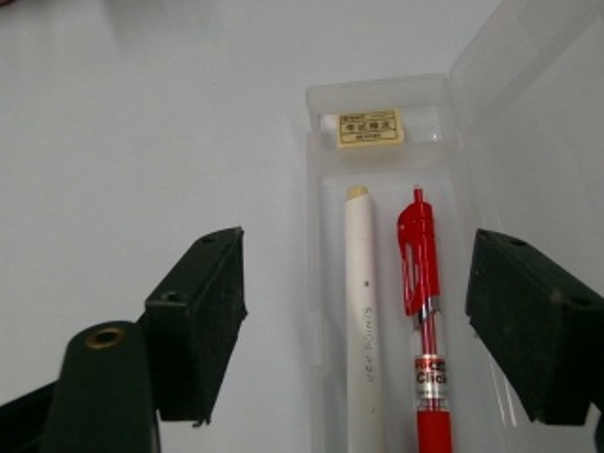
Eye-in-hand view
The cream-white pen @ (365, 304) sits 167 mm from the camera.
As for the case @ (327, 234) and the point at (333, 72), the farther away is the point at (333, 72).
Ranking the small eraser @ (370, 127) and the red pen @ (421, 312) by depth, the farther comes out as the small eraser.
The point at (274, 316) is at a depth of 181 mm.
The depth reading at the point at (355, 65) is 241 mm.
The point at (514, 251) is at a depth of 84 mm.
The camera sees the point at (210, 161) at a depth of 225 mm.
